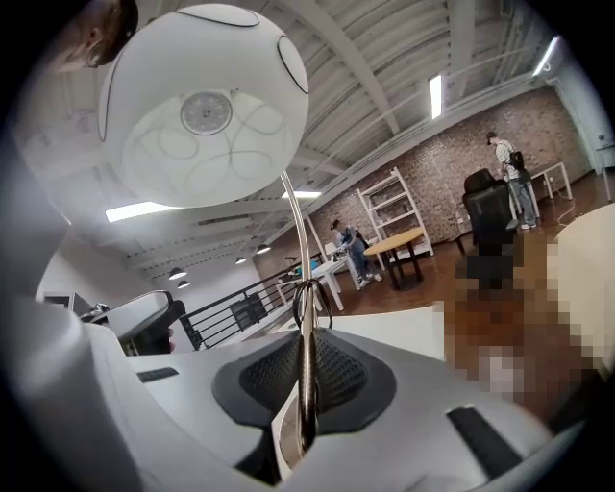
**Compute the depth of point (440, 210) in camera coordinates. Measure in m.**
2.66

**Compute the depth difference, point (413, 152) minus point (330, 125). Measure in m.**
0.55

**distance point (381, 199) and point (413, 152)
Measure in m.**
1.46

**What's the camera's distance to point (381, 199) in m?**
3.49

